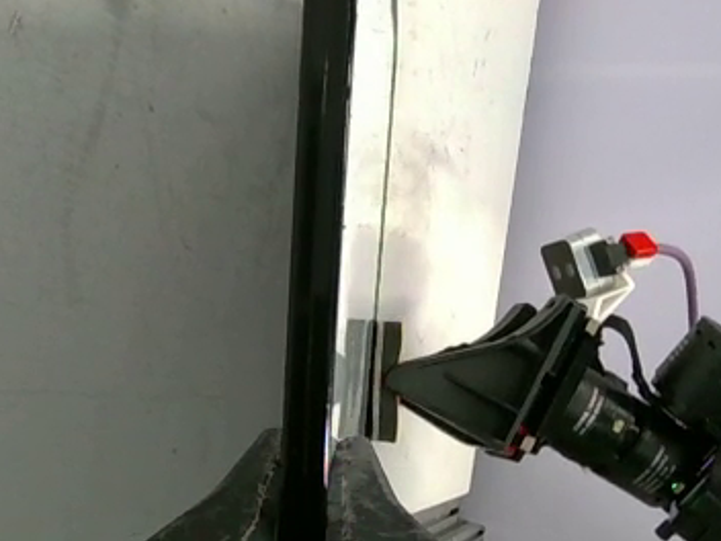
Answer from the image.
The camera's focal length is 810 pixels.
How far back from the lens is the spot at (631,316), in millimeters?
Approx. 832 millimetres.

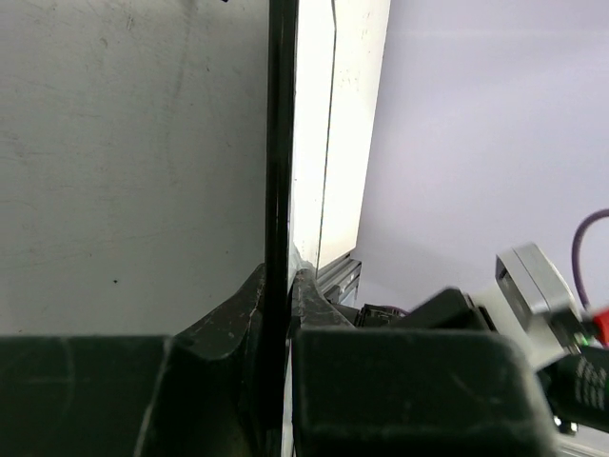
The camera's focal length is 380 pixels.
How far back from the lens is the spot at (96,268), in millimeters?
Approx. 188 millimetres.

